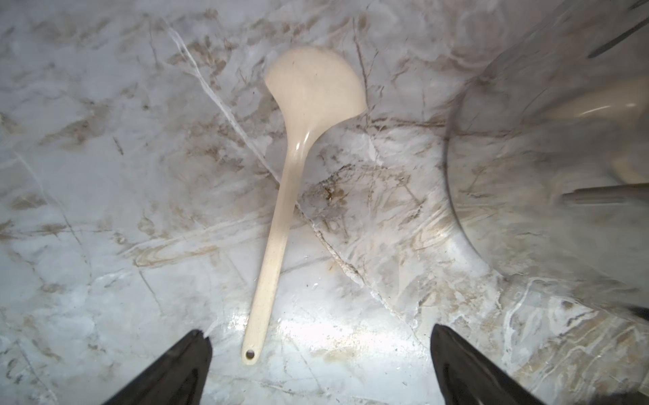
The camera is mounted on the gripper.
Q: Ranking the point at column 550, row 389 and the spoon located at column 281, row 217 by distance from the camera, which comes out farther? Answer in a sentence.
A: The point at column 550, row 389 is farther.
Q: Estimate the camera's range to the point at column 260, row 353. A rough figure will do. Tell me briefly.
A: 21 cm from the camera.
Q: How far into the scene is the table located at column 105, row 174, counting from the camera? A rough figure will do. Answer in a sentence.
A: It's roughly 21 cm from the lens.
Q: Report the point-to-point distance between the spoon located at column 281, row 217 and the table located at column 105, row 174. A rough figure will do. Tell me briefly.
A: Best guess: 17 cm.
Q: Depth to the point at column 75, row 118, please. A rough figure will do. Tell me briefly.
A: Estimated at 21 cm.
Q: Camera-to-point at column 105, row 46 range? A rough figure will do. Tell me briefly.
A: Close to 21 cm.
